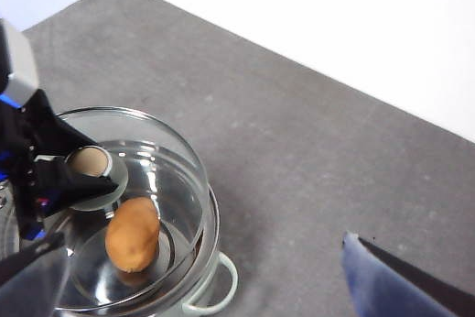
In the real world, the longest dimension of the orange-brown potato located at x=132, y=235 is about 8.7 cm.
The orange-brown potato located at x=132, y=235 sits 48.3 cm from the camera.
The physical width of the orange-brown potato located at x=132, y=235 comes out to 6.1 cm.
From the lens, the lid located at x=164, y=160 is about 51.4 cm away.
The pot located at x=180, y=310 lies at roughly 42.4 cm from the camera.
